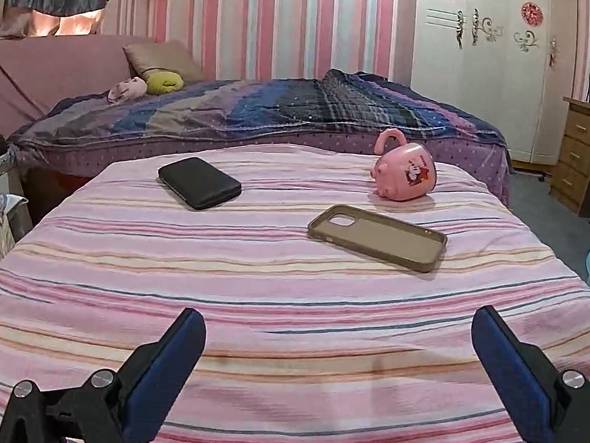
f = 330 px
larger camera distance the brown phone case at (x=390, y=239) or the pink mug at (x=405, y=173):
pink mug
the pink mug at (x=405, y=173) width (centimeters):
8.2
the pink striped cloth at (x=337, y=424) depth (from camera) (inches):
6.5
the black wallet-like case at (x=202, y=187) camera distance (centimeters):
42.9
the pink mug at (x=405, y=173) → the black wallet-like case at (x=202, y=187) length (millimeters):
279
